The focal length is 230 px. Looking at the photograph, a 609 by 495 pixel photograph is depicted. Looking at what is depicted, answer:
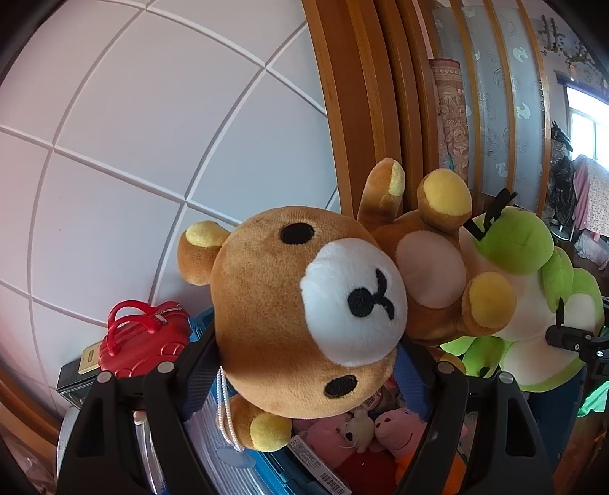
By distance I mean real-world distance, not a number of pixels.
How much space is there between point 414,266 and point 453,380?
2.34 inches

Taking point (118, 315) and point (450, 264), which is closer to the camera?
point (450, 264)

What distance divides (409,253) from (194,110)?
0.58 meters

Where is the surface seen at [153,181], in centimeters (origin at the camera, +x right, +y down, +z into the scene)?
(-36.1, -18.4, 45.6)

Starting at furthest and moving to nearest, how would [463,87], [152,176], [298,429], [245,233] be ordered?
[463,87] → [152,176] → [298,429] → [245,233]

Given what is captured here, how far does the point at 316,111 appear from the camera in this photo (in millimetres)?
607

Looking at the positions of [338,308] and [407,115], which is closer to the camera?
[338,308]

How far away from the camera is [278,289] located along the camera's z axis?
0.08m

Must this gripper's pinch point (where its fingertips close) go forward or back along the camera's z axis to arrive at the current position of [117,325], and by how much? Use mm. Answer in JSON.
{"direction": "forward", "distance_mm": 250}

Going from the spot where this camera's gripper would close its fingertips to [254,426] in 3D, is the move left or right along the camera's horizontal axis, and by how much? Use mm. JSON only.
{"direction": "left", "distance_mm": 26}

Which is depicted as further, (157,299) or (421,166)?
(421,166)

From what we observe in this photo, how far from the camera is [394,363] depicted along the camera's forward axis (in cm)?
9.0

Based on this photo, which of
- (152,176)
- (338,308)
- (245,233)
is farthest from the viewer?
(152,176)

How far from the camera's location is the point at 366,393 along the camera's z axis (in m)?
0.09

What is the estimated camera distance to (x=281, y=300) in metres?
0.08

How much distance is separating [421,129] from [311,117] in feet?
1.30

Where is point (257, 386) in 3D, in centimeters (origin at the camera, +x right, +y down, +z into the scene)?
(-1.8, 5.1, 8.2)

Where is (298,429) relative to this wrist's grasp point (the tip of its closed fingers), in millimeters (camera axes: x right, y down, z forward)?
(-9, 246, 178)

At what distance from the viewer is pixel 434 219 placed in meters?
0.11

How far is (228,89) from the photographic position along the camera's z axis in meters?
0.46

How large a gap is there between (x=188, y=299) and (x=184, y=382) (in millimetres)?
636

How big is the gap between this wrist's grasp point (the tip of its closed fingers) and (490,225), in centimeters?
15.4

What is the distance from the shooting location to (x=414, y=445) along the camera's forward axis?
8.18 inches

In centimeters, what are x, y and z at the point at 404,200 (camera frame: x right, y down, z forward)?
(36.5, -21.0, 77.5)

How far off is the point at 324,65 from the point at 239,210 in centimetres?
47.1

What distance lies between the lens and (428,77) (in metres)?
0.58

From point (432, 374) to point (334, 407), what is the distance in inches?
1.68
